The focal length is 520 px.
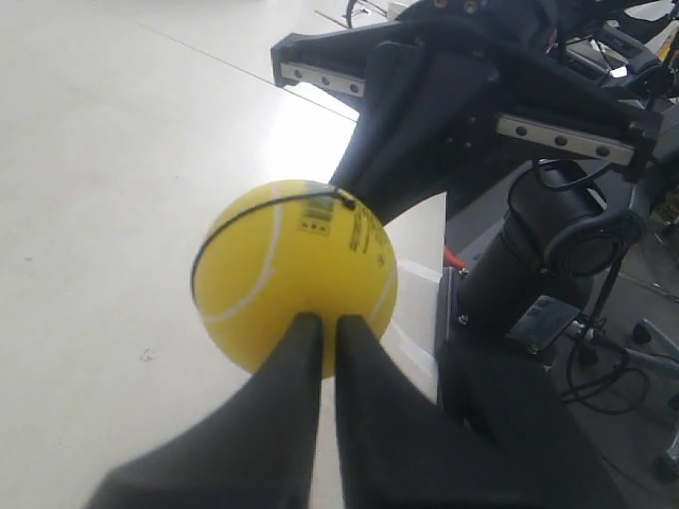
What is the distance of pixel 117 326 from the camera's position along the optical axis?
15.53 inches

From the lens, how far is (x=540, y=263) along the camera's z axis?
0.453 m

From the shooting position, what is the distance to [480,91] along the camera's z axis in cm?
20.1

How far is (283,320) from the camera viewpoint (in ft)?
0.412

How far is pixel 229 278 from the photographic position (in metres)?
0.129

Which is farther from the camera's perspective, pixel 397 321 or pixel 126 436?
pixel 397 321

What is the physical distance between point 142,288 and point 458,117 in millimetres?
321

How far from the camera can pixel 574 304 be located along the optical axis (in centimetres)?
47.9

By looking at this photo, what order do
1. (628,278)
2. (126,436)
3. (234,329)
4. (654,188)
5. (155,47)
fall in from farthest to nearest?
(628,278), (155,47), (654,188), (126,436), (234,329)

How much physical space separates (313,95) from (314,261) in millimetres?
757

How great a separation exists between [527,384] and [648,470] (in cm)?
130.6

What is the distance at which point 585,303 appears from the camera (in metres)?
0.482

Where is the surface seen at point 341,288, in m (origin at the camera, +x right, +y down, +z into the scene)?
(0.001, 0.014, 0.125)

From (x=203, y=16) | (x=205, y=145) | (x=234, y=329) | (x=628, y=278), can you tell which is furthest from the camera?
(x=628, y=278)

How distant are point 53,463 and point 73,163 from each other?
30.7 centimetres

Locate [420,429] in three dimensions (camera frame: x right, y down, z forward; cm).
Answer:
(1.1, 2.5, 6.7)

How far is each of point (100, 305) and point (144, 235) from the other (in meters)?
0.090

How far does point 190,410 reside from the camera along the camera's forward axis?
362mm

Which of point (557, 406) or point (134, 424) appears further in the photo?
point (557, 406)

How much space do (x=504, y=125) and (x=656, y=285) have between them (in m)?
2.433

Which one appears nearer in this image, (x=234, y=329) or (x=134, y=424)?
(x=234, y=329)

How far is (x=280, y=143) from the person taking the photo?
2.265 feet

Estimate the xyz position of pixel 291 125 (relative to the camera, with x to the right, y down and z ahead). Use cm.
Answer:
(-6.6, -14.9, 74.1)
